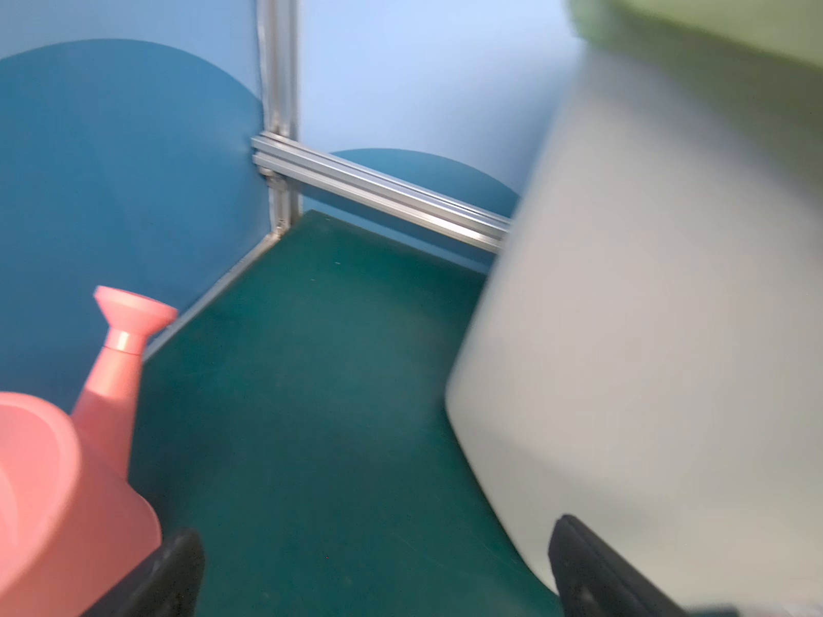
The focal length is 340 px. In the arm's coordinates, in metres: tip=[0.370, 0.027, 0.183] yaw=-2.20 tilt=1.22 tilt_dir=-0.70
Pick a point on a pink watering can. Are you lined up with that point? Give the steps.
Pink watering can: at (19, 523)
Going straight down, the gripper lands at: (322, 616)
Gap right in the image ≈ -0.124 m
Gap up in the image ≈ 0.015 m
Image right, in the arm's axes = (cos(yaw), sin(yaw)) = (cos(-2.20), sin(-2.20)) = (-0.589, -0.808)
Image up, in the arm's axes = (-sin(yaw), cos(yaw)) = (0.808, -0.589)
Move = gap right × image right + gap up × image up = -0.124 × (-0.589, -0.808) + 0.015 × (0.808, -0.589) = (0.085, 0.091) m
New position = tip + move = (0.370, 0.027) + (0.085, 0.091) = (0.455, 0.118) m
Length of the move = √(0.085² + 0.091²) = 0.125 m
Lined up (within 0.02 m)? 0.125 ≥ 0.02, so no
